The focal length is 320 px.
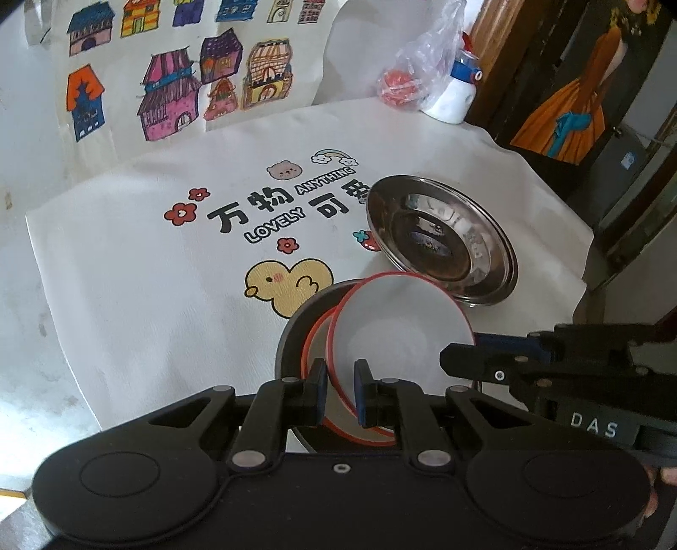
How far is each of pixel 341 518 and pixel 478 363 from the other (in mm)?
132

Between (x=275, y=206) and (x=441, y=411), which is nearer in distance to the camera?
(x=441, y=411)

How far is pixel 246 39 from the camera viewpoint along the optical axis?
0.284m

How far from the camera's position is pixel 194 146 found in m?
0.325

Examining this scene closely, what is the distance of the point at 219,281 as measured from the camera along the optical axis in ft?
0.777

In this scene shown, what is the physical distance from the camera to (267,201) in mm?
299

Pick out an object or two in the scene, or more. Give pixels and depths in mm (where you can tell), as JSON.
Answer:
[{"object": "steel bowl", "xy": [292, 334]}, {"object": "counter", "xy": [148, 296], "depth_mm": 213}, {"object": "white bowl", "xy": [398, 334], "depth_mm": 175}]

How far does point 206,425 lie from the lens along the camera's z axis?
0.229 ft

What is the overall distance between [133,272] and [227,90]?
0.263 m

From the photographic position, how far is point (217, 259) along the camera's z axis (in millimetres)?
248

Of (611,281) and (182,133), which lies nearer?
(182,133)

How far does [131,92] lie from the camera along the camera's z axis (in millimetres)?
231

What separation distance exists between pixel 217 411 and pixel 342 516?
5.0cm

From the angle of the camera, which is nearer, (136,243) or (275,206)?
(136,243)

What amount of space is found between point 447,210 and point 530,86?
0.725m

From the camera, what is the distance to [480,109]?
2.072 feet

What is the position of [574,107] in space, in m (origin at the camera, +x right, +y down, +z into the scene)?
(0.824, -0.650, 0.740)

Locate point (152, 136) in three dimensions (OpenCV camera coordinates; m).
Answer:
(-0.225, -0.185, 0.295)
